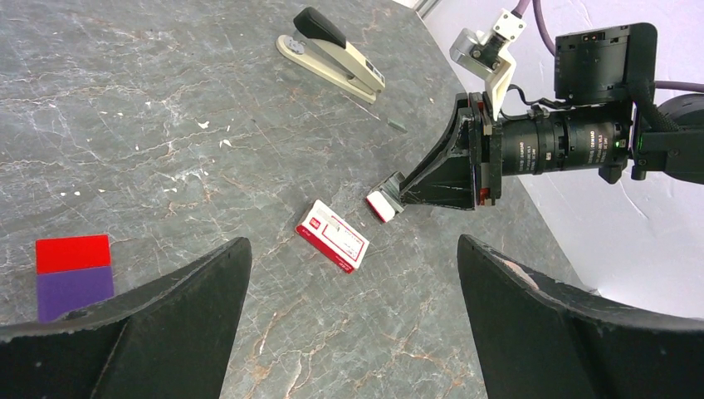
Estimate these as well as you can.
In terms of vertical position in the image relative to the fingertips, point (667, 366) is further down.
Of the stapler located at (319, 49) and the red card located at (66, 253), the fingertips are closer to the red card.
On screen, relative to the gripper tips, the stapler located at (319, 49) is higher.
